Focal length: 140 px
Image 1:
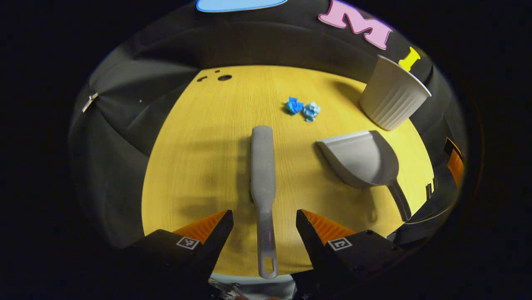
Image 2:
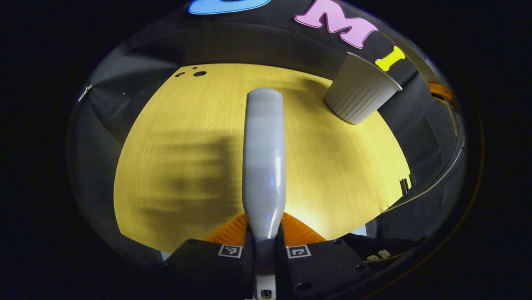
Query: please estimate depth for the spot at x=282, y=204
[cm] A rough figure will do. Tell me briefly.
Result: 10 cm.
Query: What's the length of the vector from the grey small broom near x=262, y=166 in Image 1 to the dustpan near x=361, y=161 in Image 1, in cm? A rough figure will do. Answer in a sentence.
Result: I get 23 cm.
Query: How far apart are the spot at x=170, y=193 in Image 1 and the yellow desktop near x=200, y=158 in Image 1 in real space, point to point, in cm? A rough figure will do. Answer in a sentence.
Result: My estimate is 10 cm.
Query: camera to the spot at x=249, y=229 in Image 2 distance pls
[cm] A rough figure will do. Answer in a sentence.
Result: It's roughly 9 cm from the lens.
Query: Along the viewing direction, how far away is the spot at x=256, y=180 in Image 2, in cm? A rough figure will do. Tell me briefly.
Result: About 10 cm from the camera.
